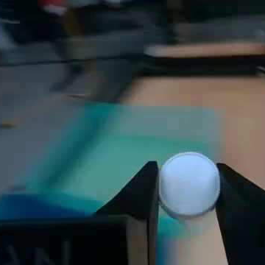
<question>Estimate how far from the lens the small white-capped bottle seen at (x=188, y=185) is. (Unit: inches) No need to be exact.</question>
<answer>4 inches</answer>
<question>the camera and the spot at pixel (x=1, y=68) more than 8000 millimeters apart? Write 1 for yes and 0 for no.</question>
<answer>0</answer>
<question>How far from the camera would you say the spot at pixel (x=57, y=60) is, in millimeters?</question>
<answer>3840 millimeters</answer>
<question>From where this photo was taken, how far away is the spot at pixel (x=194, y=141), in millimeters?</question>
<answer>403 millimeters</answer>
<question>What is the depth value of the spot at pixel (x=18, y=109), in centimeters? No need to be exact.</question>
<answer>294 centimeters</answer>
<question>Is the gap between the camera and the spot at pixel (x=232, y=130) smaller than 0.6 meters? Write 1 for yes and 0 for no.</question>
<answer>1</answer>
